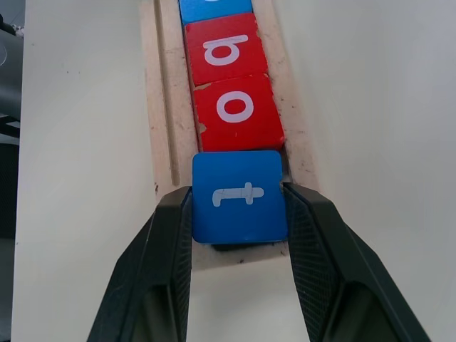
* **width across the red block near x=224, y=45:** 3.2cm
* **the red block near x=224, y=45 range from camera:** 12.2cm
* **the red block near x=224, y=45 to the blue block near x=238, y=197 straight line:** 6.9cm
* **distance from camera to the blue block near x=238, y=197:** 9.4cm
